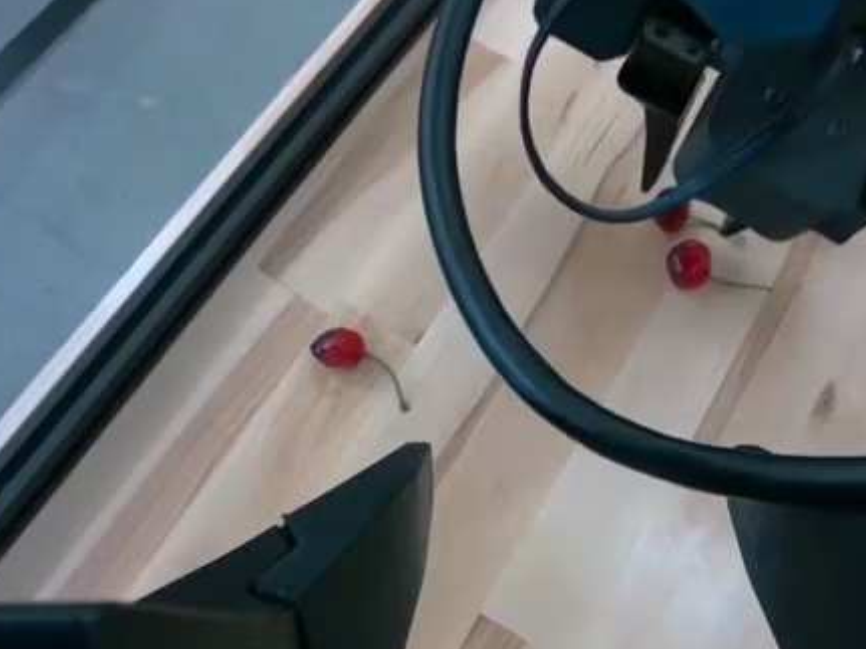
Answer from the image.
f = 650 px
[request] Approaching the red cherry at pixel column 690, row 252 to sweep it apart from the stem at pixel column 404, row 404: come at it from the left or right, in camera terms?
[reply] left
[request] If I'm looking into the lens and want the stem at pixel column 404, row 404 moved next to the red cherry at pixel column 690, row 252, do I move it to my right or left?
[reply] left
